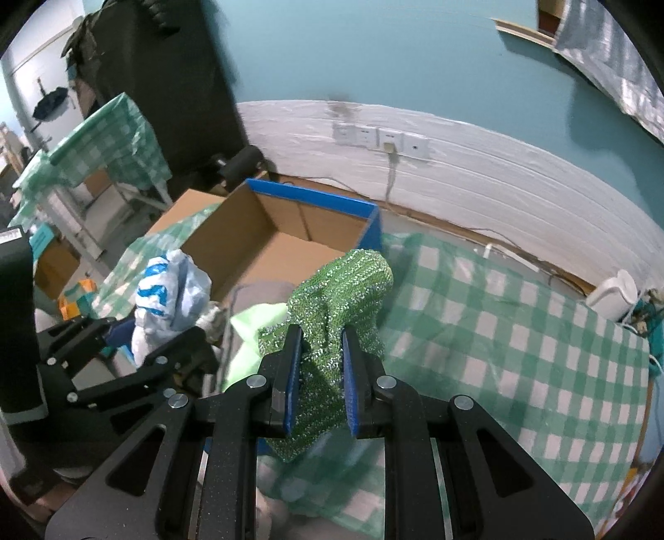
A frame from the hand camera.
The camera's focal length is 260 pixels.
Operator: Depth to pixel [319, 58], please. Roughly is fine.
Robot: ~60 centimetres
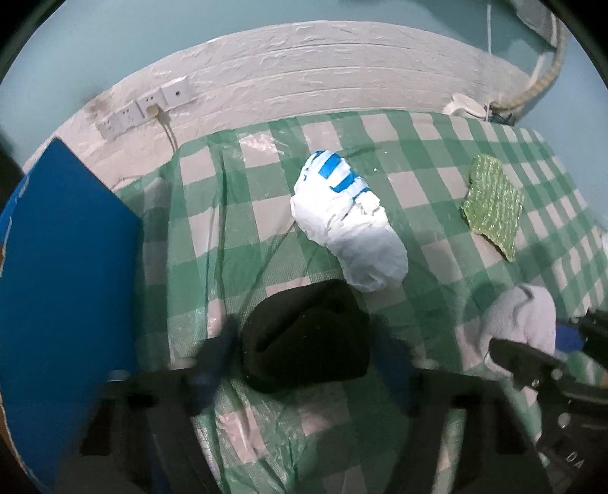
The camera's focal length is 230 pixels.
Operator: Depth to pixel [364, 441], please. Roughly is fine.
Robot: ~11 centimetres
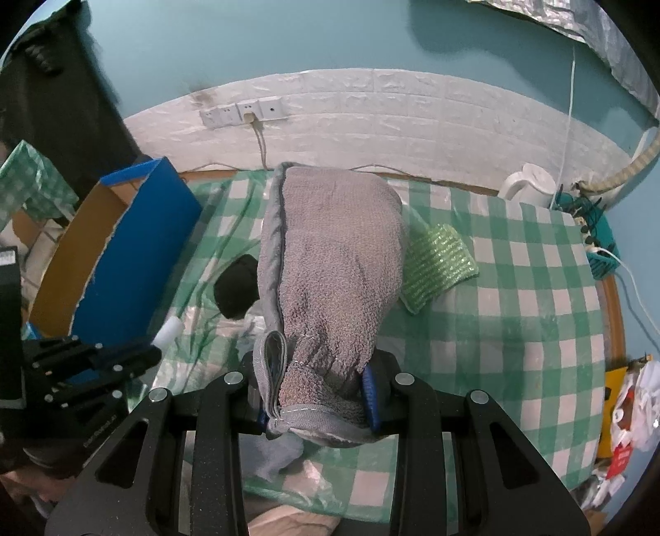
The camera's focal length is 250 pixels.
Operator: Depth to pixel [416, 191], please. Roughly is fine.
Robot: ~32 centimetres
